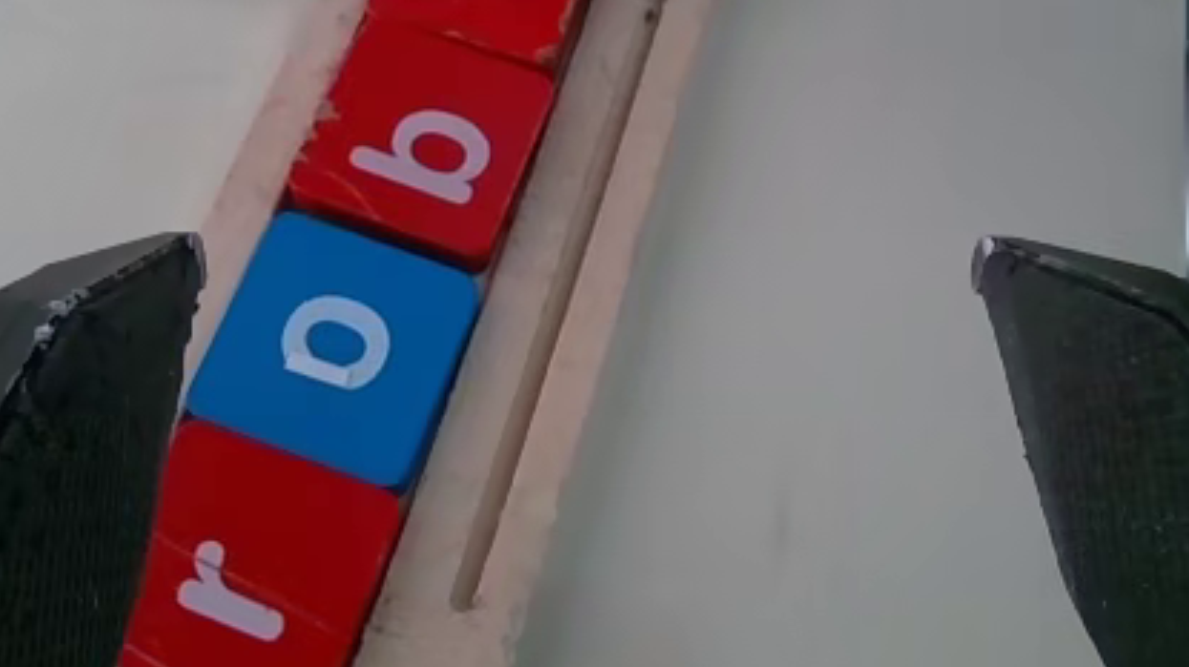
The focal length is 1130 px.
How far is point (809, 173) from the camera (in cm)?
17.1
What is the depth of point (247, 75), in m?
0.177
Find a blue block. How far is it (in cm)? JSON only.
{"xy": [333, 356], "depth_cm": 14.8}
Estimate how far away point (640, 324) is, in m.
0.160
